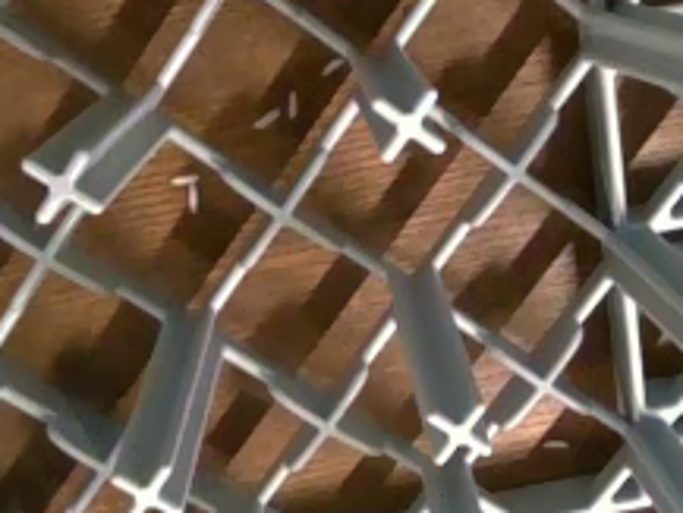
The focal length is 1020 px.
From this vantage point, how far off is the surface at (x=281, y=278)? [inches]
10.3 in.
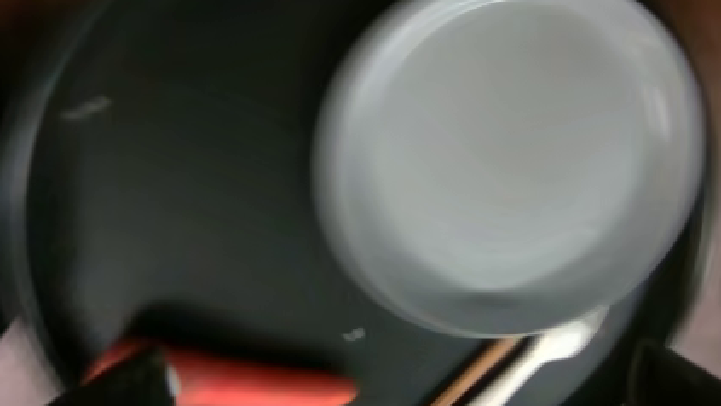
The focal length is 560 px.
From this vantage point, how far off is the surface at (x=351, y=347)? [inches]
12.5 in.
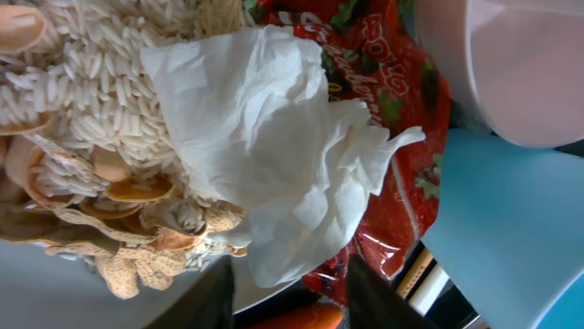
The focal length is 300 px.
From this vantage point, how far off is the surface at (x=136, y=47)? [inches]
3.3 in.
